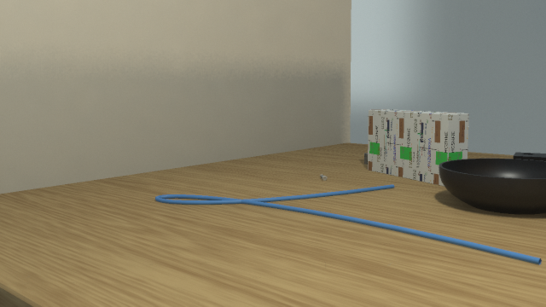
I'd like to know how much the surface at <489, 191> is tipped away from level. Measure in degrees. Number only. 70
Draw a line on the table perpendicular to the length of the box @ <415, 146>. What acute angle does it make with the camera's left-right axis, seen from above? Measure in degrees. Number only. 28
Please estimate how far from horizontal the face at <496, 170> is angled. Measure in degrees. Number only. 70
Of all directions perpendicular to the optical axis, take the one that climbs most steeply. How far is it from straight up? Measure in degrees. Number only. 7
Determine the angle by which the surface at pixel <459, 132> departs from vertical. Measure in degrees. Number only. 0
